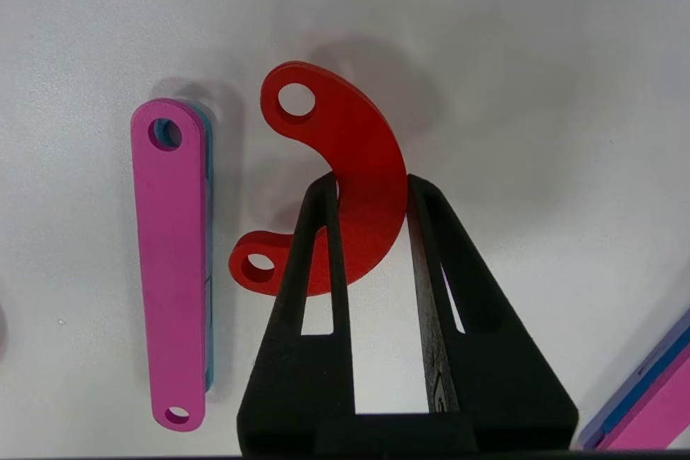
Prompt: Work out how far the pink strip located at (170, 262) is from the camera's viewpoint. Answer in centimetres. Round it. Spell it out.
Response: fourteen centimetres

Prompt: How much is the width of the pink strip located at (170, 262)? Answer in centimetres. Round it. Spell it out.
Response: two centimetres

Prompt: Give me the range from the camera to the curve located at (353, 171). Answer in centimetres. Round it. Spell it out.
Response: twelve centimetres

